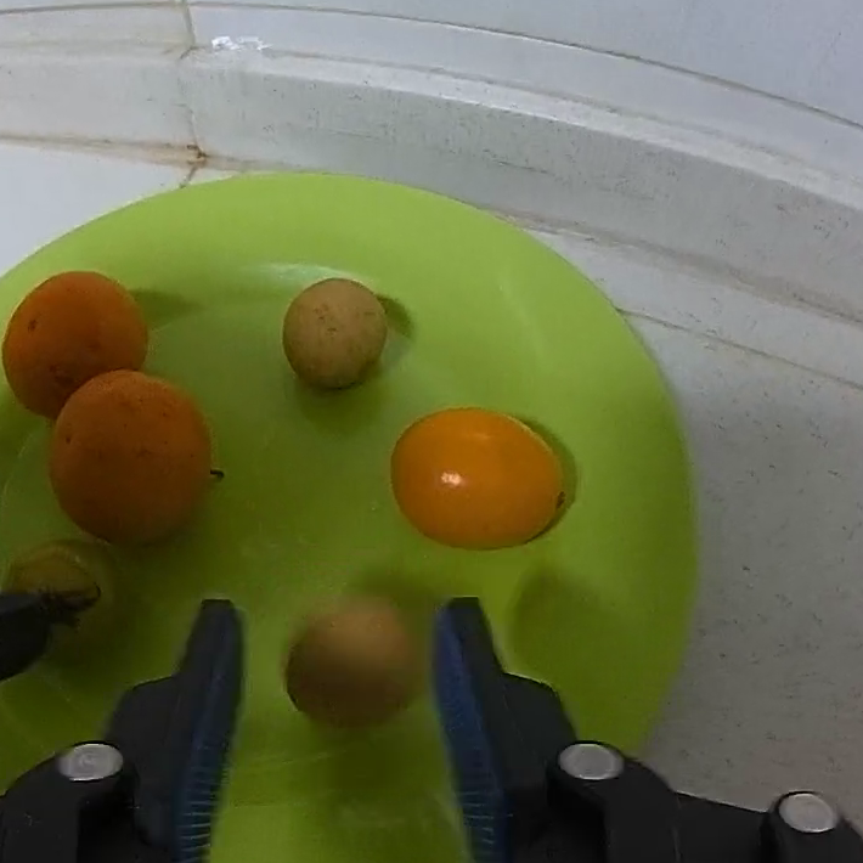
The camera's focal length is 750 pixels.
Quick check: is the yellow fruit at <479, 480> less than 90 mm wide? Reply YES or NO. YES
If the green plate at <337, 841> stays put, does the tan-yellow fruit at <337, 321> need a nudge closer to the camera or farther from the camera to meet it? Closer
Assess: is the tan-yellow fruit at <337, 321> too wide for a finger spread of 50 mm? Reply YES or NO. NO
